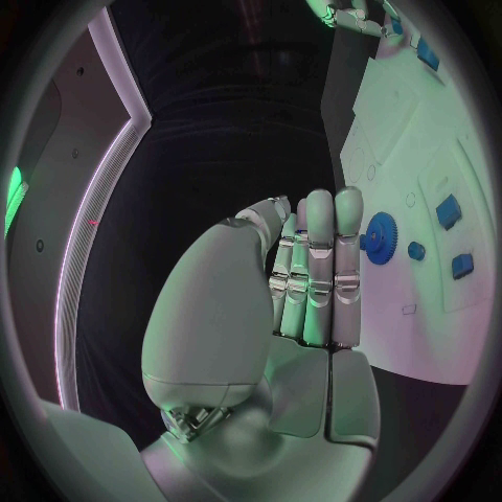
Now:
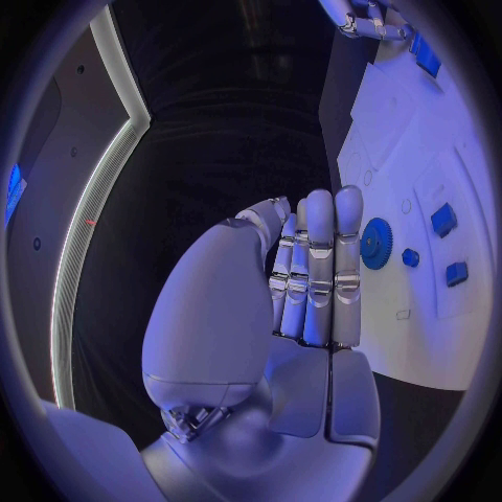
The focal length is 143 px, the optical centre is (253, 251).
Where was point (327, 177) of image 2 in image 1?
[330, 173]
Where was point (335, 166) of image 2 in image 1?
[338, 162]
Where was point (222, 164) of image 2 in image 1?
[224, 162]
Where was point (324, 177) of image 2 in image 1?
[327, 173]
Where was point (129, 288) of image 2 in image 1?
[133, 287]
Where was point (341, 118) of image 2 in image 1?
[343, 114]
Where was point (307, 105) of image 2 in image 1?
[309, 101]
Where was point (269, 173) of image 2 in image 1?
[271, 169]
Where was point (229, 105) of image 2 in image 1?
[230, 102]
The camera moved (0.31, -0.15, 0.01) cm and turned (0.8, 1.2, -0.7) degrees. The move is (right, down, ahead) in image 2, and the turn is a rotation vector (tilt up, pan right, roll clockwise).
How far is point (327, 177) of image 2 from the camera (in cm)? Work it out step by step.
Same point in image 1: (330, 173)
Lens distortion: too large to triangulate
Depth by eye ≈ 70.0 cm
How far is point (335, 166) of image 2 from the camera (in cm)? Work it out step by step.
Same point in image 1: (338, 162)
Lens distortion: too large to triangulate
Depth by eye ≈ 32.7 cm
